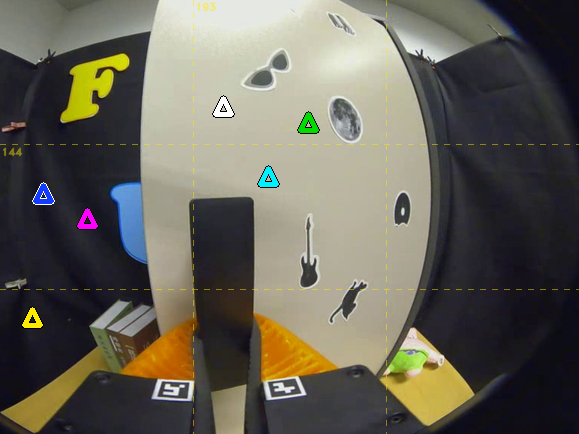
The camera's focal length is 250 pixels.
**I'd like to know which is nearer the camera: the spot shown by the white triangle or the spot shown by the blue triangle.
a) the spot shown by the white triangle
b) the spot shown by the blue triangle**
a) the spot shown by the white triangle

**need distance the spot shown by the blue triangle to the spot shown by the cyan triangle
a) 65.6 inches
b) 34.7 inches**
b) 34.7 inches

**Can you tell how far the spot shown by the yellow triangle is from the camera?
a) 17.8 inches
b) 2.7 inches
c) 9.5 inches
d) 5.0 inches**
a) 17.8 inches

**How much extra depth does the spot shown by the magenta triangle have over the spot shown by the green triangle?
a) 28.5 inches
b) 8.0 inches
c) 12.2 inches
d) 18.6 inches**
d) 18.6 inches

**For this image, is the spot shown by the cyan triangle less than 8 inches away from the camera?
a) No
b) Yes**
b) Yes

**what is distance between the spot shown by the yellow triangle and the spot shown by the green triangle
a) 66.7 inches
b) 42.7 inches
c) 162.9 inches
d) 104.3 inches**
b) 42.7 inches

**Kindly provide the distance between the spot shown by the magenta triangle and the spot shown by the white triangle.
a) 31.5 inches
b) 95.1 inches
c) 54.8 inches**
a) 31.5 inches

